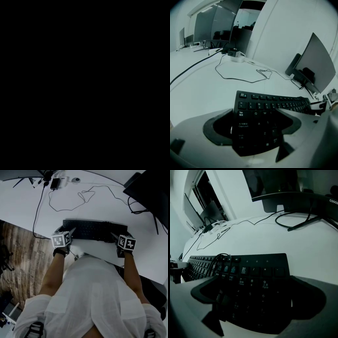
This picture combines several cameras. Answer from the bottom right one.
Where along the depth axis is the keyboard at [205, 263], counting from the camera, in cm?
14.0

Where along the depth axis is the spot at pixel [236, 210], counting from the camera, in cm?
44.2

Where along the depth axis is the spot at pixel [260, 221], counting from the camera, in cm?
26.6

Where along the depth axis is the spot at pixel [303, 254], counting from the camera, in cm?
11.1

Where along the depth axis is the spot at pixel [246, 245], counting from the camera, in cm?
18.4

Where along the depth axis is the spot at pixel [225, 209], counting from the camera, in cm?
44.3

